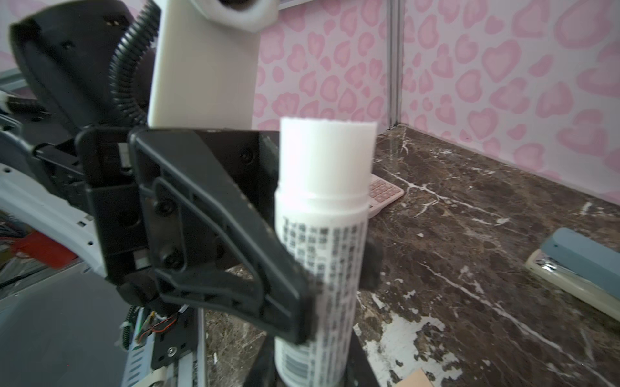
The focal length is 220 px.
Q: distance between point (469,67) and point (98,108) in cm? Answer: 69.8
Say how far point (350,61) is from point (267,24). In cm, please. Answer: 67.5
Does point (267,24) or point (469,67) sit farther from the camera? Answer: point (469,67)
Give me the range from the camera to point (98,108). In cm, please. Answer: 12.8
